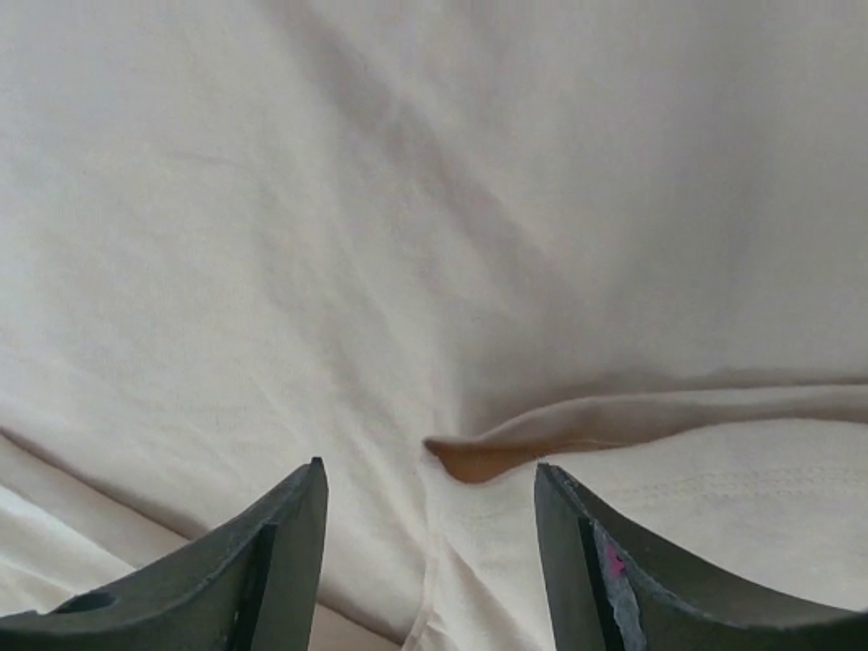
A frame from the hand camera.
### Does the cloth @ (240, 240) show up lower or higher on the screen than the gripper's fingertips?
higher

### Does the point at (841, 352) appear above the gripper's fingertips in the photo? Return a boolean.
true

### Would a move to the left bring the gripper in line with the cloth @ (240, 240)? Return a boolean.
true

